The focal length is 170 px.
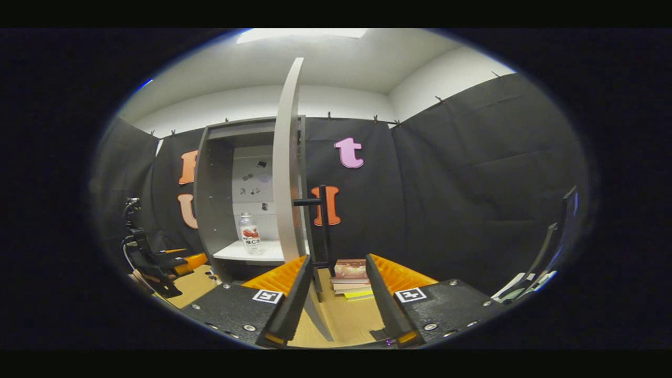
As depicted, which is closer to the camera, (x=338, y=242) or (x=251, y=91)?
(x=338, y=242)

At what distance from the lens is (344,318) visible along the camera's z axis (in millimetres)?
485

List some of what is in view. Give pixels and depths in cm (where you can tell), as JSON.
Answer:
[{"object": "door", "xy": [285, 167]}, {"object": "bottle", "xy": [250, 233], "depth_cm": 53.9}]

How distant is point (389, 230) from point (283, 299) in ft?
3.794

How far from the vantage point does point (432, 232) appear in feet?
3.185

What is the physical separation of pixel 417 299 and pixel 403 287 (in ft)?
0.070

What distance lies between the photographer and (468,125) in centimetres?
65.8

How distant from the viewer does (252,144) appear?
0.779 metres

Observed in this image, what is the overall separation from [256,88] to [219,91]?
50.8 cm

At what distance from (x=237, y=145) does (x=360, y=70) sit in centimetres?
176.9

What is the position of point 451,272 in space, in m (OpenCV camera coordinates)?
(0.738, 0.579, 0.778)

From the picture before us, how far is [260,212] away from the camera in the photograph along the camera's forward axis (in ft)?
2.630

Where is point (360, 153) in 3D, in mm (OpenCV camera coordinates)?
(172, -329, 1164)

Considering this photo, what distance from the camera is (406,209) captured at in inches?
46.62

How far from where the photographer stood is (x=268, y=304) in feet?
0.204

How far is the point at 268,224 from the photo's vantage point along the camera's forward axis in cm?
80.5

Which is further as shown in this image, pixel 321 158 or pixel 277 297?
pixel 321 158

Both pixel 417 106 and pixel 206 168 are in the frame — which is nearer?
pixel 206 168
